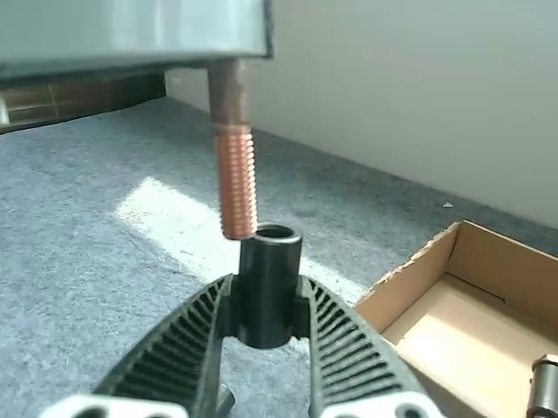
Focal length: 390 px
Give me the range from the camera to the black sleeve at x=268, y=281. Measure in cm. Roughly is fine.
About 11 centimetres
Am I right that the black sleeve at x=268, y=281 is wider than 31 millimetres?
No
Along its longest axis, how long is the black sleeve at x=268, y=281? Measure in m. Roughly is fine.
About 0.04 metres
